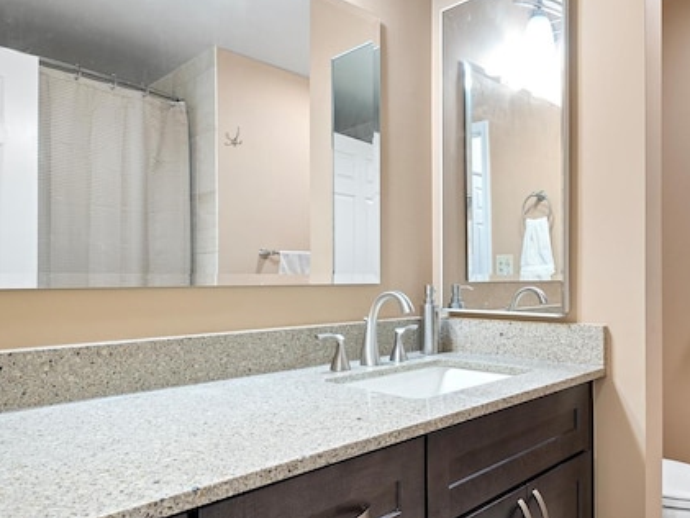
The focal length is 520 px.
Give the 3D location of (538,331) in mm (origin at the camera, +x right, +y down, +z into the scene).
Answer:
(566, 213, 1446)

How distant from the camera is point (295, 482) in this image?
700mm

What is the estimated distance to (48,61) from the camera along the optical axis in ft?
3.65

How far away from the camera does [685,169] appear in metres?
2.04

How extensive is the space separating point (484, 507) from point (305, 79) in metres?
1.19

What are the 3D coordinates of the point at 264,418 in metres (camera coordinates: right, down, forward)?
(-0.13, 0.27, 0.91)

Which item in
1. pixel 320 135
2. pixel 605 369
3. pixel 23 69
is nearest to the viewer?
pixel 23 69

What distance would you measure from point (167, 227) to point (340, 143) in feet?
1.91

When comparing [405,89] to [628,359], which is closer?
[628,359]

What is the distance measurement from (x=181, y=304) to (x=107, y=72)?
51 centimetres

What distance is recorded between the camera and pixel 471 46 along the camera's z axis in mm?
1727

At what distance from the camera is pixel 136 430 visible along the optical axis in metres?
0.86

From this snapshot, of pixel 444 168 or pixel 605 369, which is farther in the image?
pixel 444 168

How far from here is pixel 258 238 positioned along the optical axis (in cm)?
139

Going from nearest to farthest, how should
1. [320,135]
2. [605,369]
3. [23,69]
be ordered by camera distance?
[23,69] < [605,369] < [320,135]

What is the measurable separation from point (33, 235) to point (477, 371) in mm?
1093

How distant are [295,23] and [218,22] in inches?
9.1

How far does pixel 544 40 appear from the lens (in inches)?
58.7

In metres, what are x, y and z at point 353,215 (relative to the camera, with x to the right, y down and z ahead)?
(0.03, -0.13, 1.60)

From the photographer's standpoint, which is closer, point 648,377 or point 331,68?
point 648,377

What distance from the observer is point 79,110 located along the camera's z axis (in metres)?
1.13

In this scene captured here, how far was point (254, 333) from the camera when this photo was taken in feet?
4.40

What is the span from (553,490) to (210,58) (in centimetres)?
131
